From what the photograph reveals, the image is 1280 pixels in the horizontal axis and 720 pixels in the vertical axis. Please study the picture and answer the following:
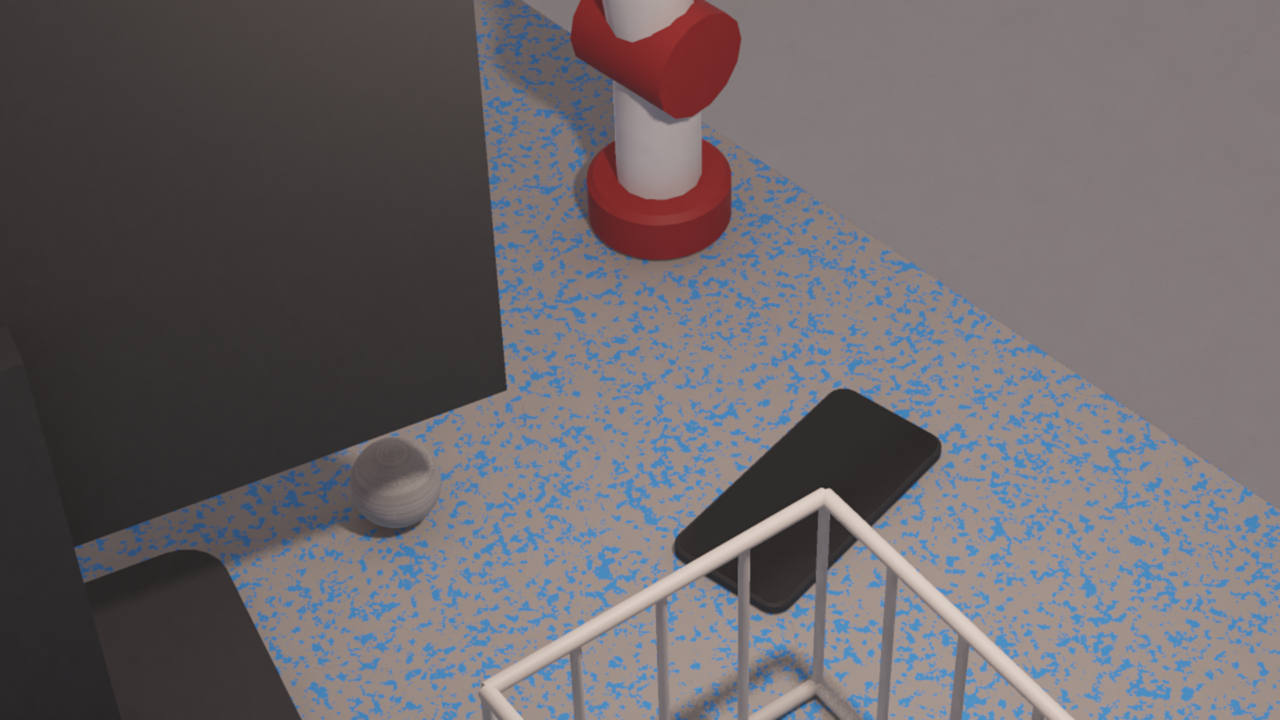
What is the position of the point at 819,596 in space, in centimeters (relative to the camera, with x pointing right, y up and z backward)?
(8.6, -11.3, -124.3)

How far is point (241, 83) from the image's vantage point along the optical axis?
1.071 meters

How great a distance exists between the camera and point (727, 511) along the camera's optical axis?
1.374m

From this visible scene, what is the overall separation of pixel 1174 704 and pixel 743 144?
149.8cm

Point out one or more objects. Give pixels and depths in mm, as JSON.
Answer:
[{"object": "phone", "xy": [802, 463], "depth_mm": 1397}]

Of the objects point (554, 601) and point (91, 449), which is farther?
point (554, 601)

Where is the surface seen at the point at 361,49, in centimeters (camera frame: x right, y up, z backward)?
(-11.7, 13.0, -108.8)

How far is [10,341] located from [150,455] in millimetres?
117

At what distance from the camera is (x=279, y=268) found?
3.762 feet

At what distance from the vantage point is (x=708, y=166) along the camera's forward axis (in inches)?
60.23

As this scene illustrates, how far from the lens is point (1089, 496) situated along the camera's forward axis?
1.386 m

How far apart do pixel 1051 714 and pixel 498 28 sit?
73.8 centimetres

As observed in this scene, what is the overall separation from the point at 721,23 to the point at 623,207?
13.3 centimetres

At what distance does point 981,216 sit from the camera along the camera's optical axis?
263.6 centimetres

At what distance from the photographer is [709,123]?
108.25 inches

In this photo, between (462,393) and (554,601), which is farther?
(554,601)

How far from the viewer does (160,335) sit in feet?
3.742

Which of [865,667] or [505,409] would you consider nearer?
[865,667]
